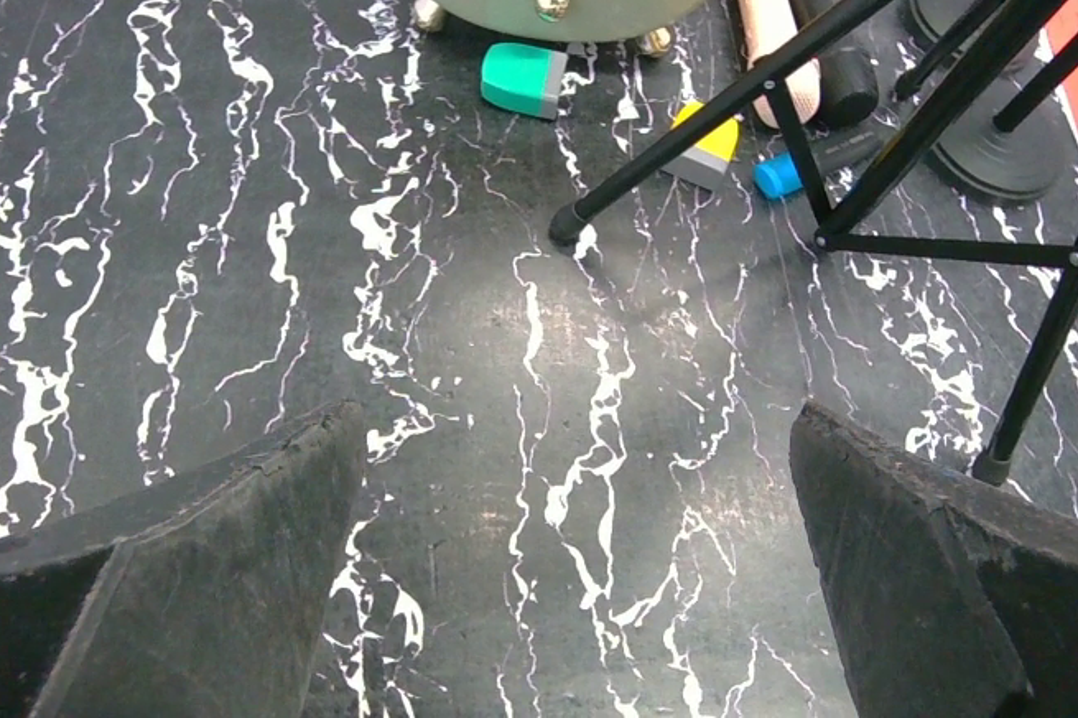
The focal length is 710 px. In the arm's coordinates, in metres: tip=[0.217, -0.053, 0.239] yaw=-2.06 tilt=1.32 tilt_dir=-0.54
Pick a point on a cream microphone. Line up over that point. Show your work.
Cream microphone: at (767, 17)
Spot straight below the gripper: (505, 557)
Gap right in the picture ~ 0.165 m
Gap up in the picture ~ 0.363 m
Picture right, in the arm's axes = (cos(yaw), sin(yaw)) = (cos(-2.06), sin(-2.06)) = (-0.470, -0.883)
Picture up, in the arm's axes = (-sin(yaw), cos(yaw)) = (0.883, -0.470)
Move = gap right * picture right + gap up * picture up = 0.165 * (-0.470, -0.883) + 0.363 * (0.883, -0.470) = (0.243, -0.316) m
Goal = tip + move = (0.217, -0.053) + (0.243, -0.316) = (0.460, -0.369) m
Length of the move = sqrt(0.243**2 + (-0.316)**2) = 0.399 m
Lined up already (within 0.02 m)? 0.399 >= 0.02, so no
